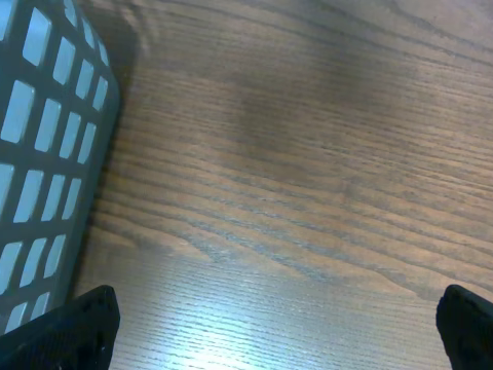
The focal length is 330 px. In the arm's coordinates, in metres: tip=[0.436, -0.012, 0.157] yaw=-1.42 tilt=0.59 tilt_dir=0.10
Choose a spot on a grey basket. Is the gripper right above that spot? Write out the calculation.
Grey basket: at (33, 90)
Spot straight below the gripper: (268, 257)
Gap right in the image ≈ -0.108 m
Gap up in the image ≈ 0.082 m
Image right, in the arm's axes = (cos(yaw), sin(yaw)) = (cos(-1.42), sin(-1.42)) = (0.150, -0.989)
Image up, in the arm's axes = (-sin(yaw), cos(yaw)) = (0.989, 0.150)
Move = gap right · image right + gap up · image up = -0.108 · (0.150, -0.989) + 0.082 · (0.989, 0.150) = (0.065, 0.119) m
Target = tip + move = (0.436, -0.012) + (0.065, 0.119) = (0.501, 0.107) m
Length of the move = √(0.065² + 0.119²) = 0.136 m
Lined up (within 0.02 m)? 0.136 ≥ 0.02, so no
